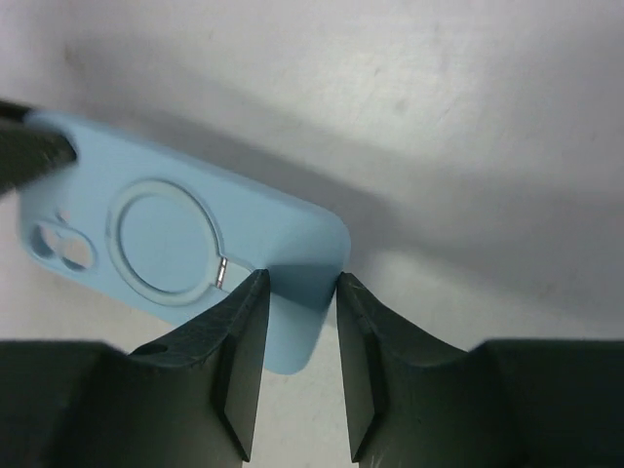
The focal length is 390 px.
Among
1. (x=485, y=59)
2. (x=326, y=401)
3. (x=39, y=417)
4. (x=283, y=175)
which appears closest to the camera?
(x=39, y=417)

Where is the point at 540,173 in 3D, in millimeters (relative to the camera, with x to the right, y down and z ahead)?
(84, -22, 138)

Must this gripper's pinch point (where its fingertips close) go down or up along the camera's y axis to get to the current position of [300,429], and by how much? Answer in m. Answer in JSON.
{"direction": "down", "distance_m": 0.104}

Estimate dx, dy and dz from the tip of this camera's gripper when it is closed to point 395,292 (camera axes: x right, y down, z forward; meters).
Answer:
(0.043, 0.009, 0.030)

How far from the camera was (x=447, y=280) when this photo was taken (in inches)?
6.54

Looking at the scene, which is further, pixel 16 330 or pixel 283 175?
pixel 16 330

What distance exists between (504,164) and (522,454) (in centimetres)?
13.1

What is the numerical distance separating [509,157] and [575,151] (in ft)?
0.068

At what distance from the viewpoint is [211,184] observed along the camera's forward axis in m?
0.146

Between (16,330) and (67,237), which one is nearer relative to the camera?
(67,237)

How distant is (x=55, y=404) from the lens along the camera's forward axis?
3.2 cm

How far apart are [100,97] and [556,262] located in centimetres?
25.3

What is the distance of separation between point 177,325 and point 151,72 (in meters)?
0.134

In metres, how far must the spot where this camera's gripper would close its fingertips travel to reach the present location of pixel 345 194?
0.049

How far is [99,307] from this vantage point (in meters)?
0.300

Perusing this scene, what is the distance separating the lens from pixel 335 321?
0.200m

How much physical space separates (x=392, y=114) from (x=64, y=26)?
205 millimetres

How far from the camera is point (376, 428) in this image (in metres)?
0.076

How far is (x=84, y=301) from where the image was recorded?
308 millimetres

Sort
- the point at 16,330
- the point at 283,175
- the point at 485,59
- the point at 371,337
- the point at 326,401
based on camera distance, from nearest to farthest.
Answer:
the point at 371,337, the point at 485,59, the point at 283,175, the point at 326,401, the point at 16,330

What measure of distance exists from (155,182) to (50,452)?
0.432 feet

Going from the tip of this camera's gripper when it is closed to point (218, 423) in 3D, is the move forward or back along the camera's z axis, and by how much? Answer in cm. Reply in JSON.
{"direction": "back", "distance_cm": 7.4}

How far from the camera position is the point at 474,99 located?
14.1cm

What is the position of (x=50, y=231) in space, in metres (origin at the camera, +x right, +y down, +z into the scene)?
(-0.121, 0.000, 0.177)

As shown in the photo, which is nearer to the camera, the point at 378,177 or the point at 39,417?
the point at 39,417

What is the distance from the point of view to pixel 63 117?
159 millimetres

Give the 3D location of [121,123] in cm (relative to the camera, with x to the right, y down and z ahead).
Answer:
(-11.2, -6.5, 22.7)
